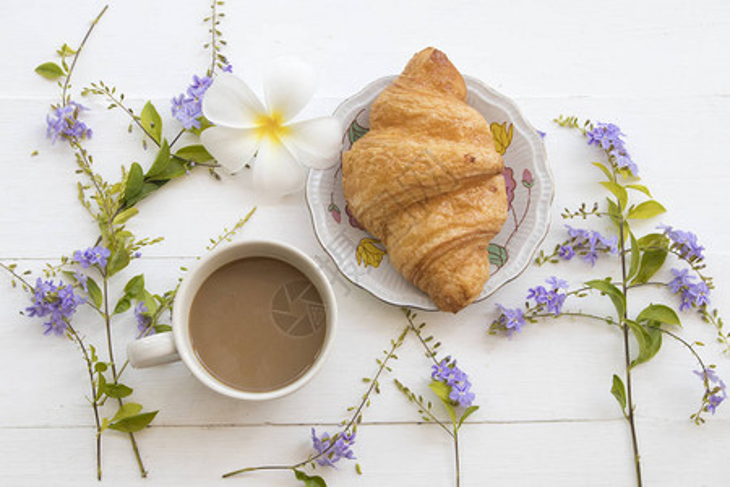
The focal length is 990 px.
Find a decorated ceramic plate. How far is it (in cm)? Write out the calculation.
Pixel: (502, 249)
Opposite edges: (317, 229), (547, 171)
Size in the image = √((547 − 317)² + (229 − 171)²) = 237 px
Actual size ≈ 14.2 cm
Depth = focal length × actual size / size in the image = 990 × 14.2 / 237 = 59.3 cm
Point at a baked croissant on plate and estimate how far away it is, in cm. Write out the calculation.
Pixel: (430, 181)
Opposite edges: (411, 60), (450, 310)
Size in the image = √((450 − 411)² + (310 − 60)²) = 253 px
Actual size ≈ 14.5 cm
Depth = focal length × actual size / size in the image = 990 × 14.5 / 253 = 56.7 cm
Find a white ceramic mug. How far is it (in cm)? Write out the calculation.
Pixel: (185, 299)
Opposite edges: (130, 361), (325, 278)
Size in the image = √((325 − 130)² + (361 − 278)²) = 212 px
Actual size ≈ 11.1 cm
Depth = focal length × actual size / size in the image = 990 × 11.1 / 212 = 51.8 cm
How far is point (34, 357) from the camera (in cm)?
58.3
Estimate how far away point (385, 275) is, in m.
0.587
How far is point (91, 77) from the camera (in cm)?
62.2
